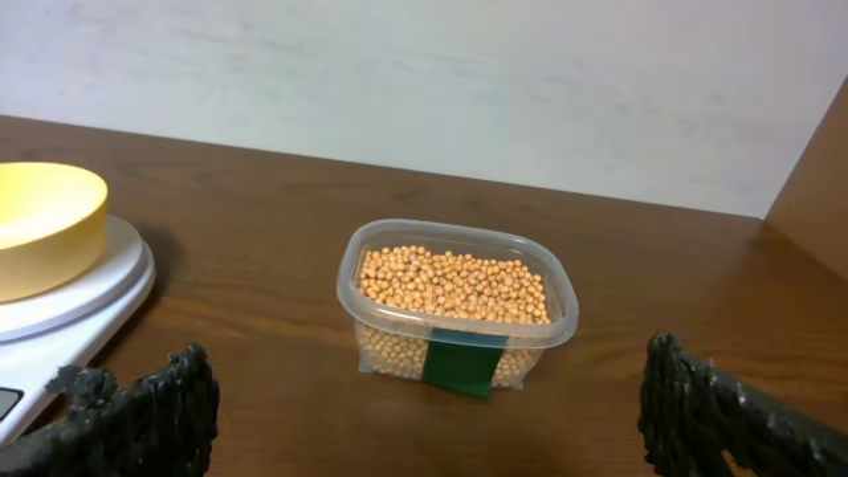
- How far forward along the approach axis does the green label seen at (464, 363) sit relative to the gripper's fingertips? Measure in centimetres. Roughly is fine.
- Approx. 15 cm.
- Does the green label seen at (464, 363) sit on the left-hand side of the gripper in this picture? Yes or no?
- No
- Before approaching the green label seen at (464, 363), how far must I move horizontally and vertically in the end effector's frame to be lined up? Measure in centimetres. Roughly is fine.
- 3 cm to the right, 12 cm down.
